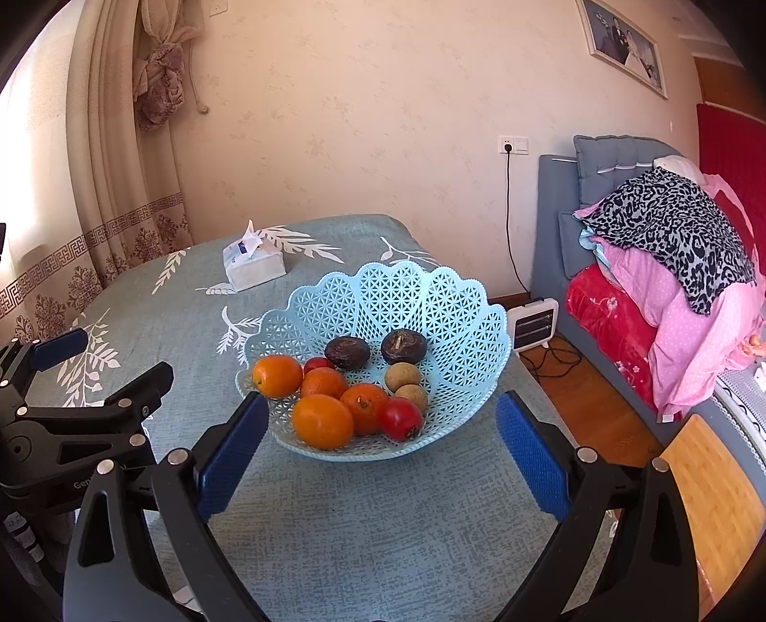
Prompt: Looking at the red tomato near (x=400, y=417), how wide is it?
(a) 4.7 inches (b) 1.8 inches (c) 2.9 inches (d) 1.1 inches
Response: d

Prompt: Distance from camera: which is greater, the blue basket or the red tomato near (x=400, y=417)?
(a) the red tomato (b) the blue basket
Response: b

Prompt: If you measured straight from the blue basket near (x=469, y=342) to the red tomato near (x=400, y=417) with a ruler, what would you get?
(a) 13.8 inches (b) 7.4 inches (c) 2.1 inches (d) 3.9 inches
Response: d

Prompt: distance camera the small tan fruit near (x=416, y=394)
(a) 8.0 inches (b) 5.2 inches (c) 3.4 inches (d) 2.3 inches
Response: a

